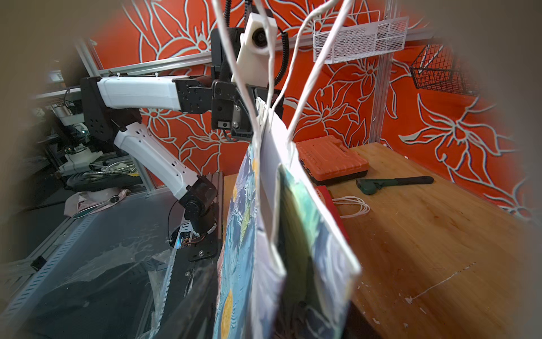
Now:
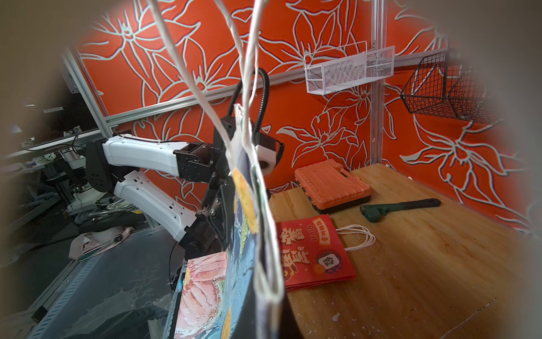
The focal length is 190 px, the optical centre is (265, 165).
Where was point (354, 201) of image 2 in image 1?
[351, 175]
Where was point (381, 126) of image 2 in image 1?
[383, 105]
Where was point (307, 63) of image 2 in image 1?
[316, 29]
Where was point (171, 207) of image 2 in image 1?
[173, 164]
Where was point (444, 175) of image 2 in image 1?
[440, 155]
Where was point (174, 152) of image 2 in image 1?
moved
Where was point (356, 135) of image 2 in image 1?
[358, 112]
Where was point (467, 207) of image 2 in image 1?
[457, 185]
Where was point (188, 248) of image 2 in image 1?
[189, 206]
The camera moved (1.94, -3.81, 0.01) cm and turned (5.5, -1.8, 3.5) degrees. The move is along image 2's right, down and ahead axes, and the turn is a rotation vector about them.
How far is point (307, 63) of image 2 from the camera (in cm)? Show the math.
Match in image 1: (316, 29)
Lens distortion: small, but non-square pixels can throw off triangulation
Estimated depth ≈ 71.4 cm
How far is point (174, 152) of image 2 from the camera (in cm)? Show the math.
Match in image 1: it moved, so can't triangulate
Estimated depth ≈ 40.1 cm
